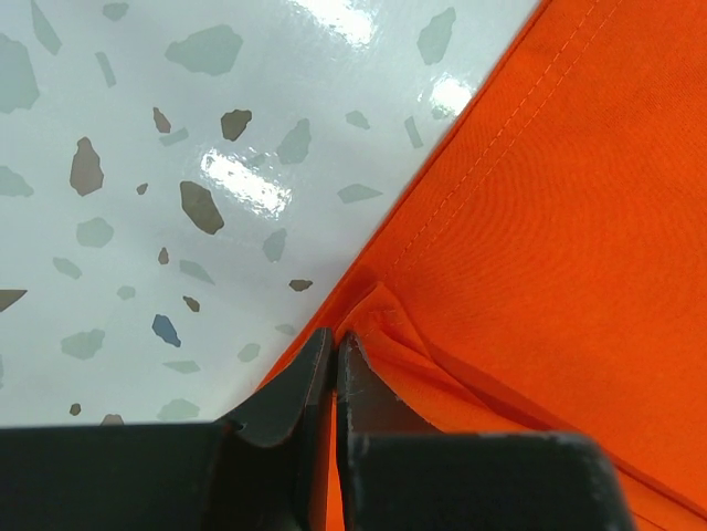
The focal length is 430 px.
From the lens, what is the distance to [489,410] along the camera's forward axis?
186mm

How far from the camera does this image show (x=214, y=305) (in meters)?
0.172

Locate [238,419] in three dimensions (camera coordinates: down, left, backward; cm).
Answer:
(2.6, 2.1, -7.5)

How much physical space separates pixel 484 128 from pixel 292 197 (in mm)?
71

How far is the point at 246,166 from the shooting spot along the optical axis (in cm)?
15.2

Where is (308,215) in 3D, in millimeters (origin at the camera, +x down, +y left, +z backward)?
(-20, 19, -158)

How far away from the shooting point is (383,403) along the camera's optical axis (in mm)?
85

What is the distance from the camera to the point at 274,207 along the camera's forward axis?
0.516 ft

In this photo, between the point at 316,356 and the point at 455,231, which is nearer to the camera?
the point at 316,356

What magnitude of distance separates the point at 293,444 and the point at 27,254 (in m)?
0.165

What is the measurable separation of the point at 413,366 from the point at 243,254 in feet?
0.266

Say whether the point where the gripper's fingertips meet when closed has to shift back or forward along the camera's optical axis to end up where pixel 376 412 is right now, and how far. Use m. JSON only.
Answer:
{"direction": "back", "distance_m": 0.068}

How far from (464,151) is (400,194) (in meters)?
0.026

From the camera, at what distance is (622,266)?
0.161 meters

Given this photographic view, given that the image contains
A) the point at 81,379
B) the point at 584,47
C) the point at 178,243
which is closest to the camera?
the point at 584,47

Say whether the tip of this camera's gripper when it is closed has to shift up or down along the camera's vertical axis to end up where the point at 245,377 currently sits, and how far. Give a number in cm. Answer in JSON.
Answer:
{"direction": "down", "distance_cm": 2.2}

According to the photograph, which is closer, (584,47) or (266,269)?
(584,47)

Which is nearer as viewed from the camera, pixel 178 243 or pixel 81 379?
pixel 178 243

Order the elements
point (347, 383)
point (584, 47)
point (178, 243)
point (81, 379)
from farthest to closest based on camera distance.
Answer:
point (81, 379)
point (178, 243)
point (584, 47)
point (347, 383)

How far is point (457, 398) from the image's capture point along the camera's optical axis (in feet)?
0.601

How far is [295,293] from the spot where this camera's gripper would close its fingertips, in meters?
0.031

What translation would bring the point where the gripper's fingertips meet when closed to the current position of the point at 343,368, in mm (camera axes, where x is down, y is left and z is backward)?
(0, -4, 42)

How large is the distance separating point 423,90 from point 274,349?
0.375 feet

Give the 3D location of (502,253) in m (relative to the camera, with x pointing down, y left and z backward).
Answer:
(-0.006, -0.053, -0.160)

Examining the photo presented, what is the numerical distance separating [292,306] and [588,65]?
0.133 meters

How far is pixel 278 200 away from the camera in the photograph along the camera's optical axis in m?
0.156

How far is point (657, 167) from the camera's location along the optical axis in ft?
0.485
